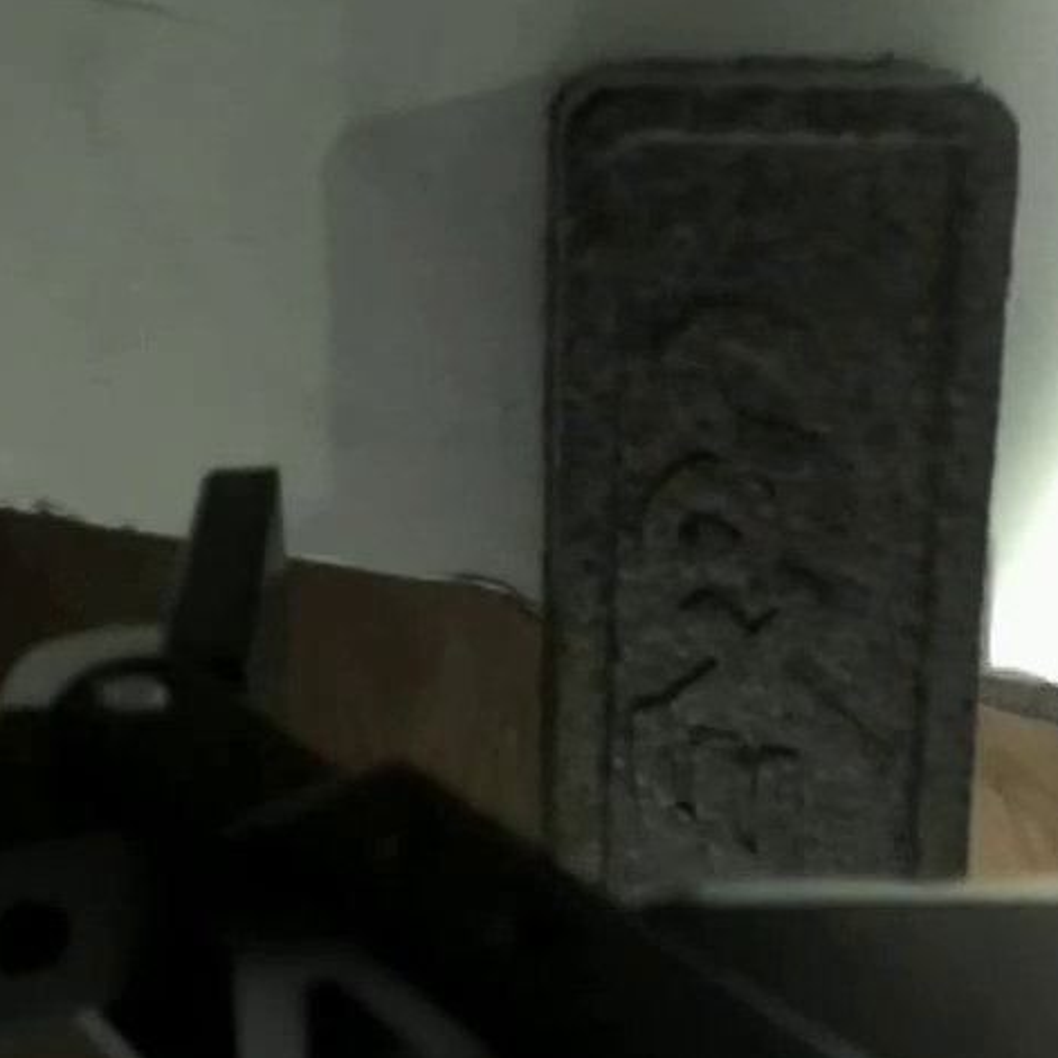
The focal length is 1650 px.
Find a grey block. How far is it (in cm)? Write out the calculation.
Location: (778, 259)
Edges: (548, 475), (988, 481)
Size in the image = sqrt((988 - 548)^2 + (481 - 475)^2) = 440 px
Real size: about 5.0 cm
Distance from the camera = focal length * real size / size in the image = 1650 * 5.0 / 440 = 18.8 cm
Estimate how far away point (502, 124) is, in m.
0.22
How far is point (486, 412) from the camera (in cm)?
22.5
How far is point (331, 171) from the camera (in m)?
0.22
